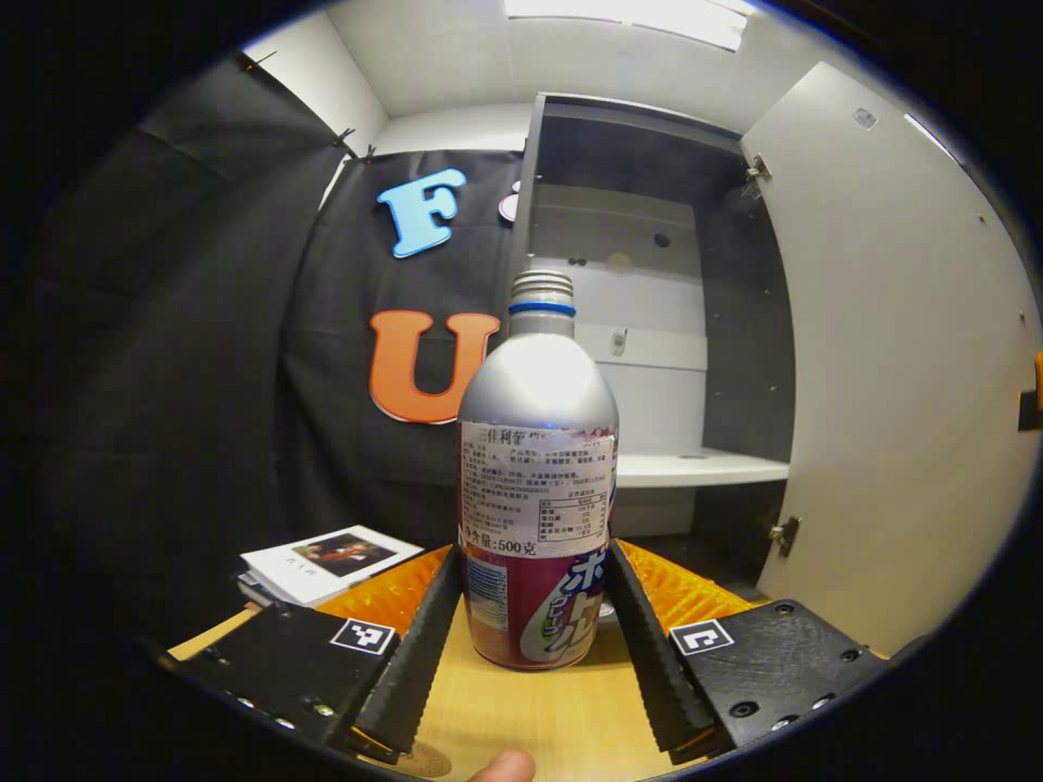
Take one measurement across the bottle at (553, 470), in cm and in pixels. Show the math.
Physical span ≈ 5.2 cm
Endpoints: (460, 469), (616, 471)
Span in pixels = sqrt((616 - 460)^2 + (471 - 469)^2) = 156 px
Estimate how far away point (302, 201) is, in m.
0.626
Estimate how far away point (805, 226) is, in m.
0.296
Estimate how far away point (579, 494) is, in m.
0.103
